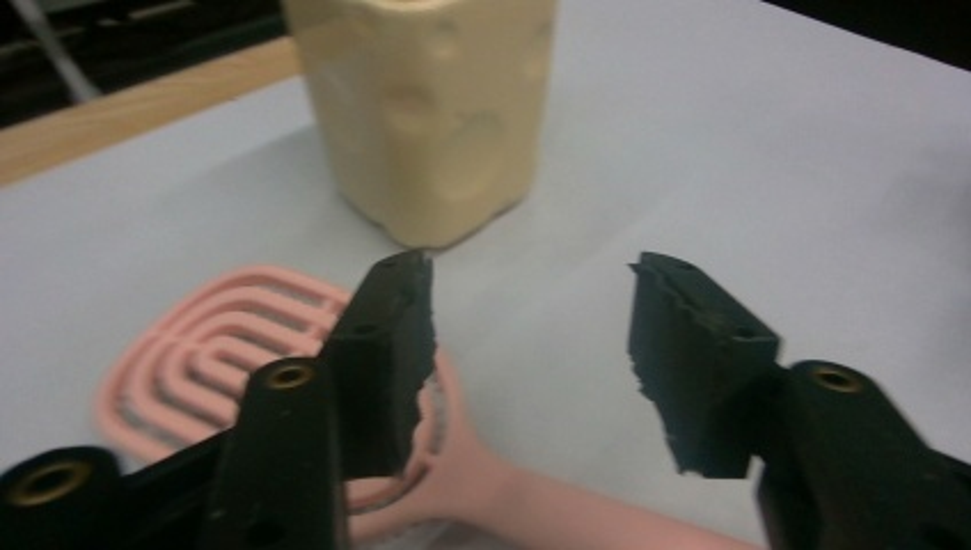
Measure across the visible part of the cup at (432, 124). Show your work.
Physical span ≈ 9.4 cm
Edge pixels: (319, 124), (541, 124)
Span in the image = 541 - 319 = 222 px
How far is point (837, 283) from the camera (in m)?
0.225
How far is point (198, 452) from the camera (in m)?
0.068
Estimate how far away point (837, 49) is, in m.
0.367
